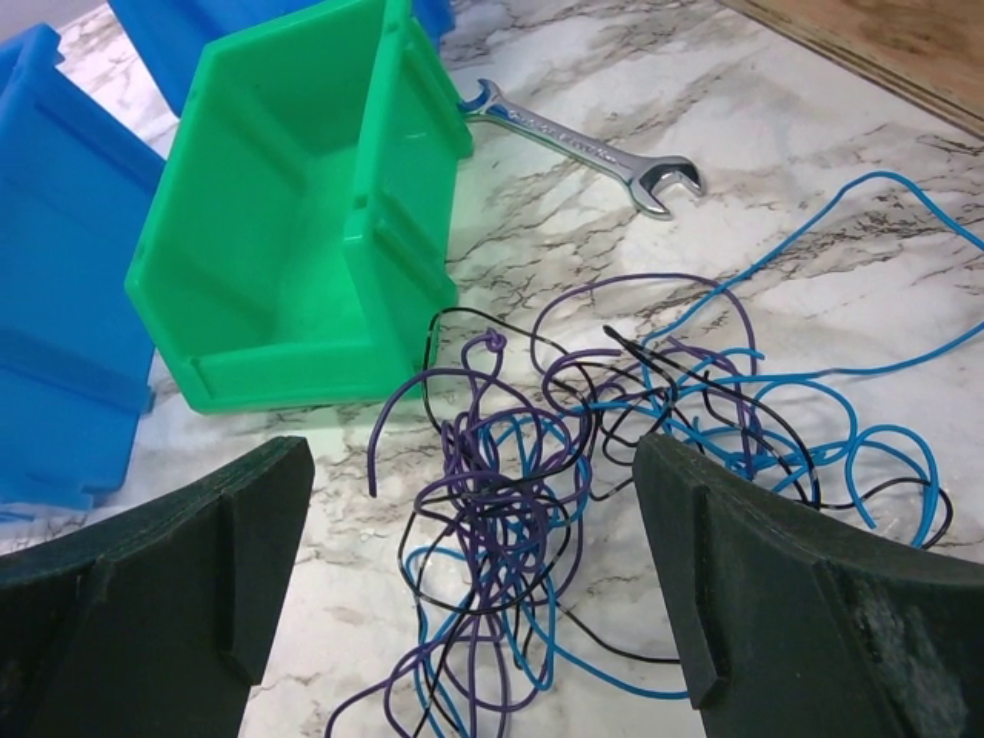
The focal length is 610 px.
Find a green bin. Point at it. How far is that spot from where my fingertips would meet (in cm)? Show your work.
Where the fingertips would meet: at (471, 452), depth ≈ 14.9 cm
Green bin: at (288, 280), depth ≈ 32.8 cm
Forward = object depth - fingertip depth = 32.8 - 14.9 = 17.9 cm
Right of the fingertips ≈ -10.7 cm
Down from the fingertips ≈ -7.0 cm
Straight-line distance = √(forward² + right² + down²) = √(17.9² + (-10.7)² + (-7.0)²) = 22.0 cm
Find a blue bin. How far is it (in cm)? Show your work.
Pixel: (80, 177)
Edge pixels: (81, 91), (81, 508)
Size in pixels = 508 - 91 = 417 px
Actual size ≈ 22.0 cm
Distance from the camera = focal length × actual size / size in pixels = 610 × 22.0 / 417 = 32.2 cm
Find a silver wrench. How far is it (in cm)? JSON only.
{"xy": [648, 176], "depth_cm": 26.5}
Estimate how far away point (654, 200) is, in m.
0.258
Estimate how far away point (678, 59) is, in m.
0.289
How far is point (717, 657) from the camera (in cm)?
10.0
